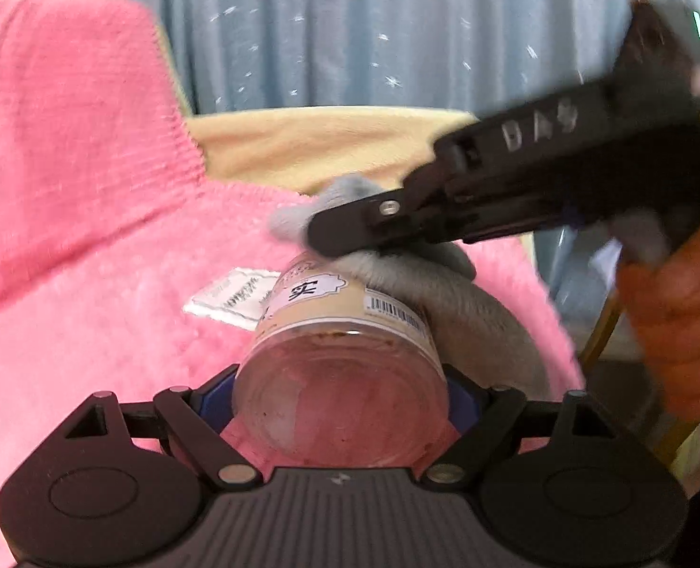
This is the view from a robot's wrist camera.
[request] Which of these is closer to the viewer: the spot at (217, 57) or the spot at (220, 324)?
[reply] the spot at (220, 324)
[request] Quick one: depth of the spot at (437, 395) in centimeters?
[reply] 10.6 centimeters
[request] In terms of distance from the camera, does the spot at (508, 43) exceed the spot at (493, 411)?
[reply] yes
